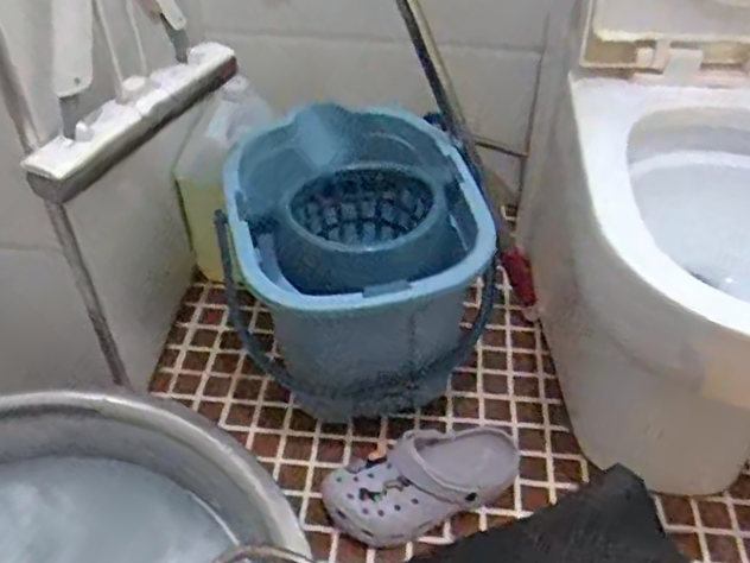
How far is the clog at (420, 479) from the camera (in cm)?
87.4
